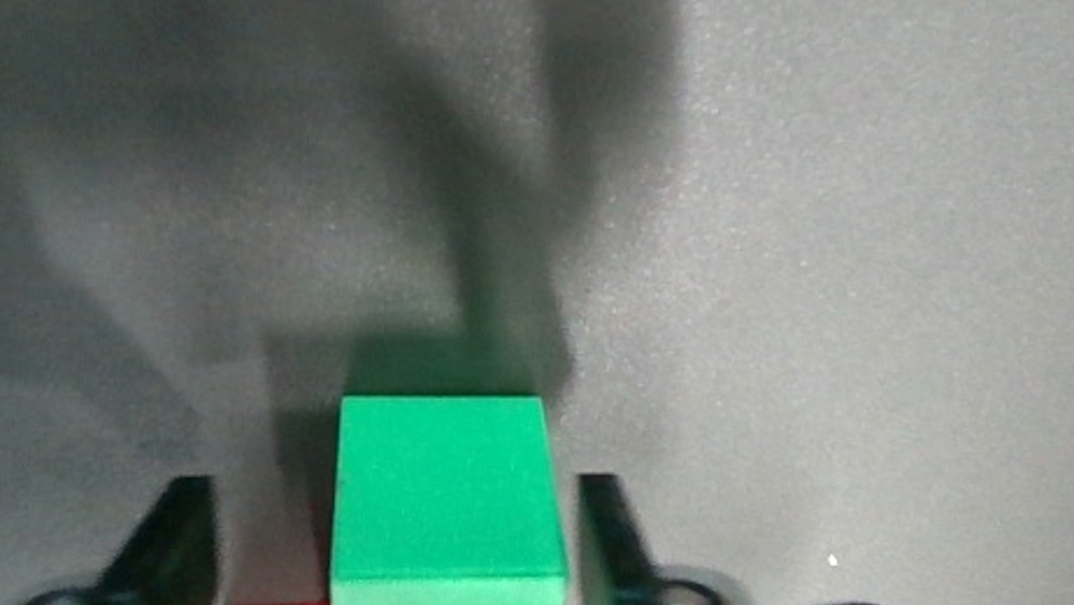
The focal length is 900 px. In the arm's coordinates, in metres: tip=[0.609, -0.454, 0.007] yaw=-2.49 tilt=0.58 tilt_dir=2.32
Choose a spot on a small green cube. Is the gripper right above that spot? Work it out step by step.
Small green cube: at (440, 543)
Where the gripper would land: (397, 555)
Offset right in the image: about 0.008 m
Offset up in the image: about 0.028 m
Image right, in the arm's axes = (cos(yaw), sin(yaw)) = (cos(-2.49), sin(-2.49)) = (-0.795, -0.606)
Image up, in the arm's axes = (-sin(yaw), cos(yaw)) = (0.606, -0.795)
Move = offset right * image right + offset up * image up = 0.008 * (-0.795, -0.606) + 0.028 * (0.606, -0.795) = (0.011, -0.027) m
New position = tip + move = (0.609, -0.454) + (0.011, -0.027) = (0.620, -0.481) m
Length of the move = sqrt(0.011^2 + (-0.027)^2) = 0.029 m
Lined up (within 0.02 m)? 0.029 >= 0.02, so no
